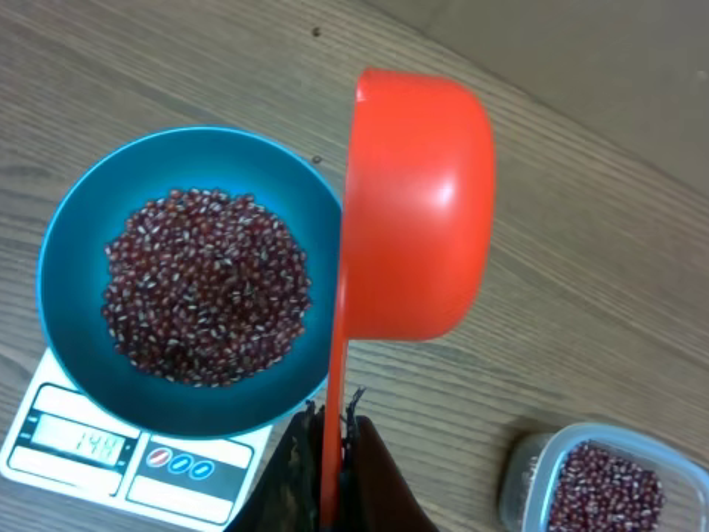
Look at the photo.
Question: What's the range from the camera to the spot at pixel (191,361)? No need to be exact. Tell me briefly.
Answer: Approximately 0.29 m.

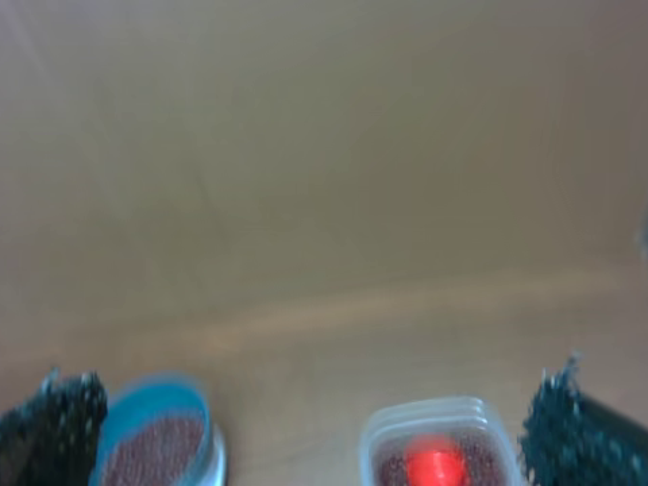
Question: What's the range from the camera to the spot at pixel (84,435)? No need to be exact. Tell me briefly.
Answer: Approximately 0.09 m.

